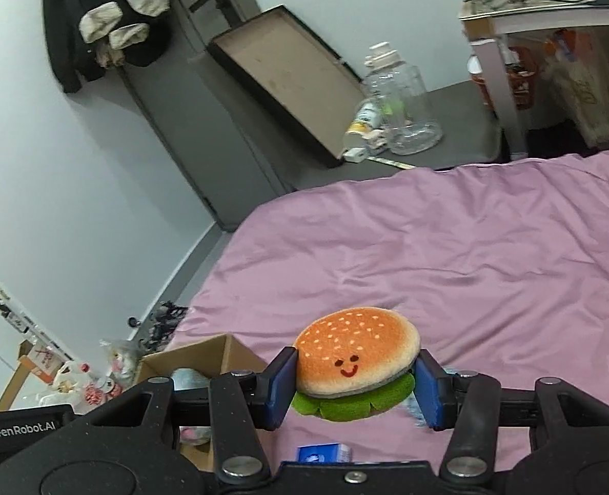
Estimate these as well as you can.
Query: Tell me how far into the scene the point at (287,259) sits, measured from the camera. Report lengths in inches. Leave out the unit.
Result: 23.9
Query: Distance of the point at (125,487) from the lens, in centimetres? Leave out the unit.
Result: 4.7
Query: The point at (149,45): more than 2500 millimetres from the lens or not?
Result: no
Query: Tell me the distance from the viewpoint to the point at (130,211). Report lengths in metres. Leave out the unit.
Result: 1.537
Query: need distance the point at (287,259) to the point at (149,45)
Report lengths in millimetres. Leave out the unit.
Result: 1067
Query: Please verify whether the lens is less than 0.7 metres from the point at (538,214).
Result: yes
